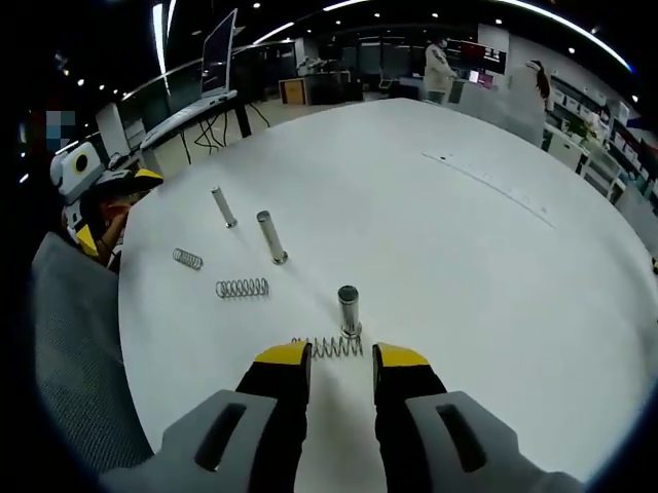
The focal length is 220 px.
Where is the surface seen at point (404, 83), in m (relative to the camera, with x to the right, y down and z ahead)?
(1.380, -3.422, 3.330)

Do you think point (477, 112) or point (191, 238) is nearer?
point (191, 238)

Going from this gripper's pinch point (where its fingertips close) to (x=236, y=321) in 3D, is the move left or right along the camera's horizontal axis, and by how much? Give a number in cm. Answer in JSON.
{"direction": "left", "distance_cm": 9.4}

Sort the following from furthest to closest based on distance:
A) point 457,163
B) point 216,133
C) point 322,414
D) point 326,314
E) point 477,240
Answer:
point 216,133 > point 457,163 > point 477,240 > point 326,314 > point 322,414

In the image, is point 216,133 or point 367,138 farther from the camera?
point 216,133

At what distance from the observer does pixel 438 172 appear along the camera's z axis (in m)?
0.321

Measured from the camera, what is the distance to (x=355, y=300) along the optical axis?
0.120 m

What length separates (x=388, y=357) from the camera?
91 mm

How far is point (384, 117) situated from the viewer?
0.563m

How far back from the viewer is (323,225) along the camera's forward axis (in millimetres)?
248

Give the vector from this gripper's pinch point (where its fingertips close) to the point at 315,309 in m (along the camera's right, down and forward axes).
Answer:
(-0.023, -0.012, 0.054)

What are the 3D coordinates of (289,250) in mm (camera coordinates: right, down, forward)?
(-50, -1, 227)

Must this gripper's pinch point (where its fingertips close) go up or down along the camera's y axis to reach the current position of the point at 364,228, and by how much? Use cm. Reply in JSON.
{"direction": "up", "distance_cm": 8.6}

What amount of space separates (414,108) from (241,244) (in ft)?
2.679

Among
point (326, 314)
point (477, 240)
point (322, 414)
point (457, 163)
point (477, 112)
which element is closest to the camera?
point (322, 414)

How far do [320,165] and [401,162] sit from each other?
0.140 metres

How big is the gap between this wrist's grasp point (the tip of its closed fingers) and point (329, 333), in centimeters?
4.0

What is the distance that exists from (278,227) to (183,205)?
230 millimetres

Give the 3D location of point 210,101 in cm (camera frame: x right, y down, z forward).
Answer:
(-31.1, -36.7, 37.1)

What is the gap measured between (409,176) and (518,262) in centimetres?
20.5

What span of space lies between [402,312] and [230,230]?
0.737 feet

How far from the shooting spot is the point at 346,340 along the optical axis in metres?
0.159

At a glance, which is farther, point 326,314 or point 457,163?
point 457,163

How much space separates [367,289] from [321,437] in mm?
130

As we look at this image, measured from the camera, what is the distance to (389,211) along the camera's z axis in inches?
10.17

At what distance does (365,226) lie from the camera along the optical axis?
242 mm

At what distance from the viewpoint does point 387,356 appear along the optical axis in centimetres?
9.2
